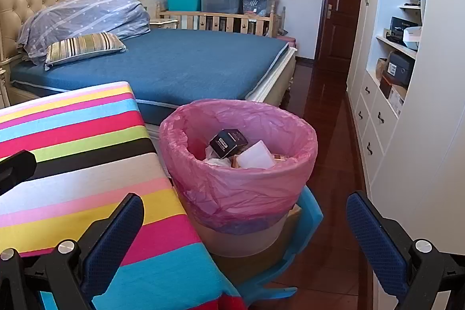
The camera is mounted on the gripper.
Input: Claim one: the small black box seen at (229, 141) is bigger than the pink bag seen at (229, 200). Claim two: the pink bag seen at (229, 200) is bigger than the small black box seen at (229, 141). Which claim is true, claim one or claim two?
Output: claim two
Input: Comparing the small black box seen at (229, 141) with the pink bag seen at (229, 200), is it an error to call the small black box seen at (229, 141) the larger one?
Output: yes
